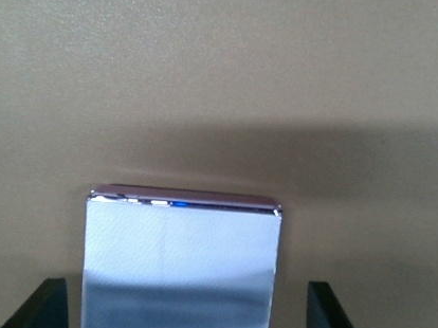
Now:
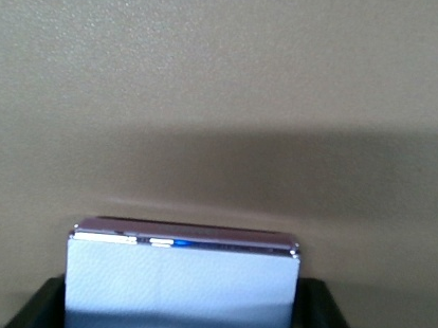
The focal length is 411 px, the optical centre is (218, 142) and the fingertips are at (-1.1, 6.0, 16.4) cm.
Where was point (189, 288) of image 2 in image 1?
[189, 242]
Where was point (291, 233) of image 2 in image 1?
[275, 198]
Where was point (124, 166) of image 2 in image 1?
[132, 141]
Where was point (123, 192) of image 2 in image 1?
[131, 163]
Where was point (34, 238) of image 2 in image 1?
[54, 205]
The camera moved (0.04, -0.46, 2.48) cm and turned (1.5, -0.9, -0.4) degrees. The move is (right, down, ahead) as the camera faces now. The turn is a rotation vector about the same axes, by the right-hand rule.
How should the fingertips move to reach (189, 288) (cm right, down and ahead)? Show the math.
Match in image 1: (189, 242)
Lens distortion: small
Corrected for the turn = (189, 242) rotated by (-1.5, 0.9, 0.4) degrees = (195, 253)
Parallax in y = 253 - 288 = -35 px
Pixels from centre = 253 - 142 = 111 px
Depth = (focal length · move down - pixels from centre · move ahead) / parallax = (411 · (-0.46) - 111 · 2.48) / (-35) = (-189.06 - 275.28) / (-35) = -464.34 / (-35) = 13.3 cm
Right of the camera = (x - centre x) · depth / focal length = (189 - 218) · 13.3 / 411 = -0.9 cm
Down from the camera = (y - centre y) · depth / focal length = (288 - 142) · 13.3 / 411 = 4.7 cm
Offset = (right, down, depth) - fingertips = (-0.9, 4.7, 13.3) - (-1.1, 6.0, 16.4) = (0.2, -1.3, -3.1) cm
Between the fingers? maybe
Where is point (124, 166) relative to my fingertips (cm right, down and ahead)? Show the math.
Match in image 1: (132, 141)
Lens distortion: small
Corrected for the turn = (132, 141) rotated by (-1.5, 0.9, 0.4) degrees = (139, 151)
Parallax in x = 139 - 124 = 15 px
Pixels from centre = 139 - 218 = -79 px
Depth = (focal length · move right - pixels from centre · move ahead) / parallax = (411 · 0.04 - (-79) · 2.48) / 15 = (16.44 - (-195.92)) / 15 = 212.36 / 15 = 14.2 cm
Right of the camera = (x - centre x) · depth / focal length = (124 - 218) · 14.2 / 411 = -3.2 cm
Down from the camera = (y - centre y) · depth / focal length = (166 - 142) · 14.2 / 411 = 0.8 cm
Offset = (right, down, depth) - fingertips = (-3.2, 0.8, 14.2) - (-1.1, 6.0, 16.4) = (-2.1, -5.2, -2.2) cm
Between the fingers? no
